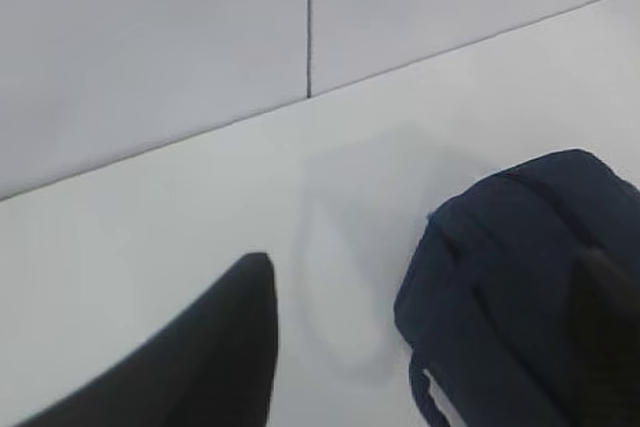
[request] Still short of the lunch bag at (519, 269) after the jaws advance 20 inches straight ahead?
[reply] no
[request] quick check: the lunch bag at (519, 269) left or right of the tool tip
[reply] right
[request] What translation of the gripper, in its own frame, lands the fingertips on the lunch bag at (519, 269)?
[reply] 2.4 inches to the right, 5.8 inches down and 9.4 inches forward
